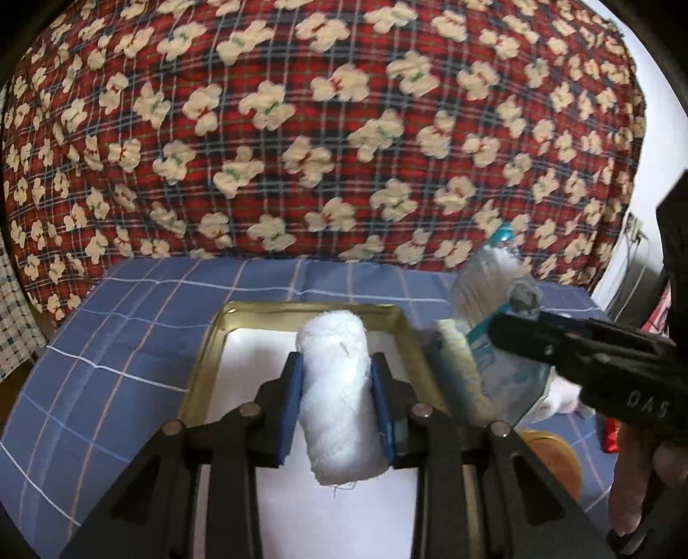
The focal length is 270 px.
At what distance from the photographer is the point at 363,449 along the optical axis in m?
0.084

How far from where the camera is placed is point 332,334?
11.6 centimetres

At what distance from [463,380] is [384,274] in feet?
0.827

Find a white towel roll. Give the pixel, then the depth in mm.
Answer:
(338,400), 94 mm

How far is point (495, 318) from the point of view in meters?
0.120

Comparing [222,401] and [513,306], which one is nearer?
[513,306]

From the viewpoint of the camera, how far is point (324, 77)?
0.257 m

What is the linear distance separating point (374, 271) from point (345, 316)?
12.40 inches

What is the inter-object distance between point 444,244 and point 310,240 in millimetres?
242

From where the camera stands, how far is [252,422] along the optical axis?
0.071 meters

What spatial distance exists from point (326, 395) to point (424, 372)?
0.488 feet

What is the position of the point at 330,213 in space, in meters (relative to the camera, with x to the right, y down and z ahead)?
(-0.009, -0.122, 0.388)

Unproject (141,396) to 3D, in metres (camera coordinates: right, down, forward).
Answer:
(-0.195, 0.102, 0.195)

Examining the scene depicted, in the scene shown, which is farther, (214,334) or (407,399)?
(214,334)

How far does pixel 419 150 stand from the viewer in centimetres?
33.1

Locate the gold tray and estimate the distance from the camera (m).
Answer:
(207, 357), 0.209 m

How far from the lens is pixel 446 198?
1.264 feet

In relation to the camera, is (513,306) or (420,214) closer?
(513,306)

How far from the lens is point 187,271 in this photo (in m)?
0.383
